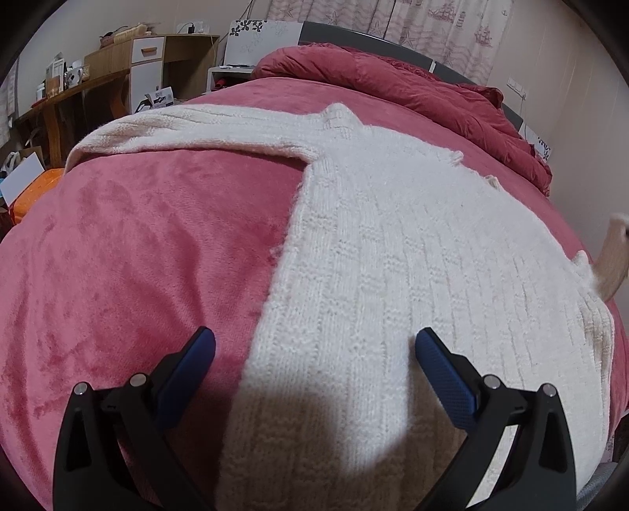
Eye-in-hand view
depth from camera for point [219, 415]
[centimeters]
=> about 7.7cm
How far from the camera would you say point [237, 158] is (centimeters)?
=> about 18.9cm
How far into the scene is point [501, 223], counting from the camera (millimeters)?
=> about 217mm
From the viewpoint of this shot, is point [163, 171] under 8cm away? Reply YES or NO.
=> NO
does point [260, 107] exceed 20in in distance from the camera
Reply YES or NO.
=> NO
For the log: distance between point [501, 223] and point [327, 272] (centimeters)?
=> about 23.7cm
